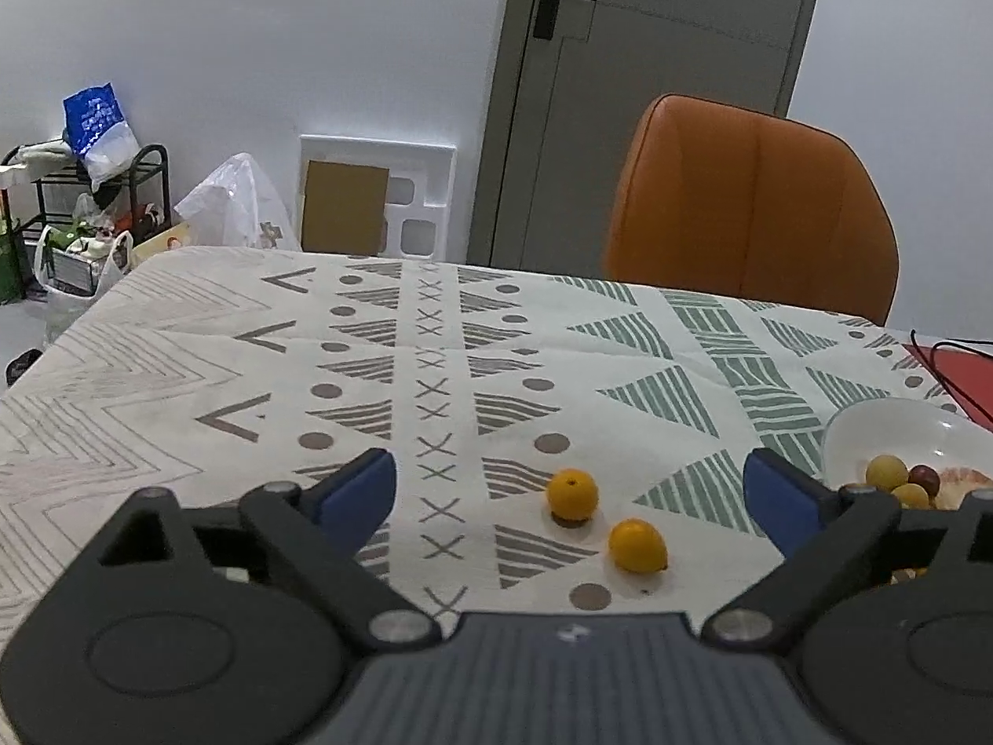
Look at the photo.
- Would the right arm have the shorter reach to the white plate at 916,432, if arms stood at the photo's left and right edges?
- yes
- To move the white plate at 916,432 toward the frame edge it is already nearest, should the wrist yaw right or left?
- left
